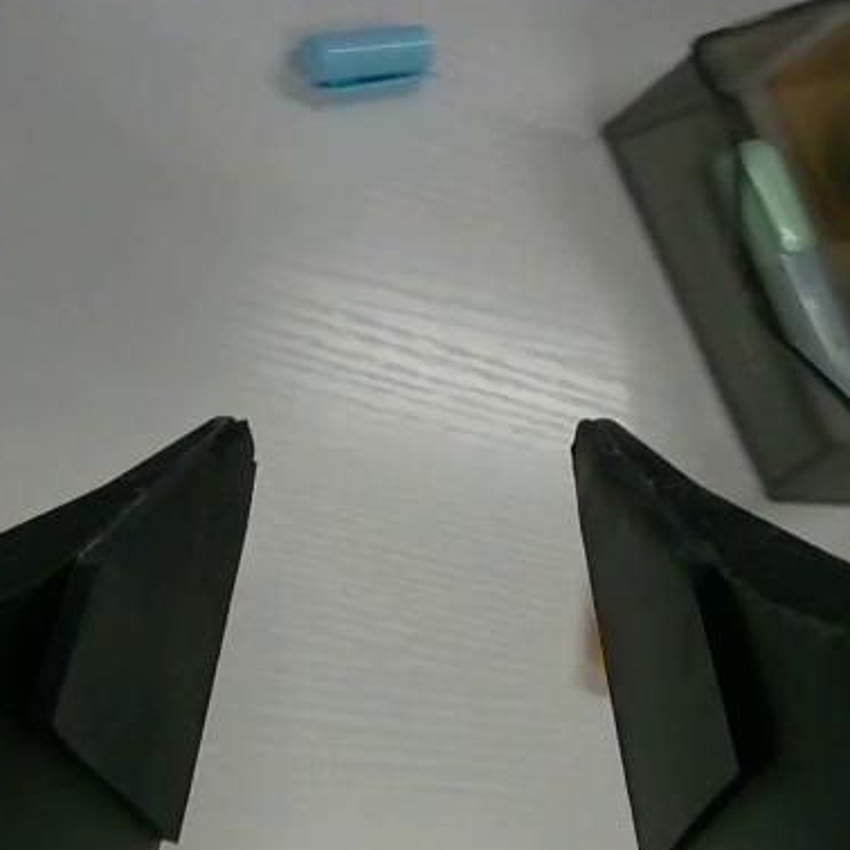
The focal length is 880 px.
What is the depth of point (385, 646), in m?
0.265
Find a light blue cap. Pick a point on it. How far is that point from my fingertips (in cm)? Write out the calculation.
Where the fingertips would meet: pixel (407, 435), depth ≈ 14.9 cm
Light blue cap: pixel (365, 57), depth ≈ 27.6 cm
Ahead = object depth − fingertip depth = 27.6 − 14.9 = 12.7 cm
Right of the fingertips ≈ -1.8 cm
Down from the fingertips ≈ -10.5 cm
Distance = √(ahead² + right² + down²) = √(12.7² + (-1.8)² + (-10.5)²) = 16.6 cm
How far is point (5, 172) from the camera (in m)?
0.252
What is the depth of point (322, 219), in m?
0.282
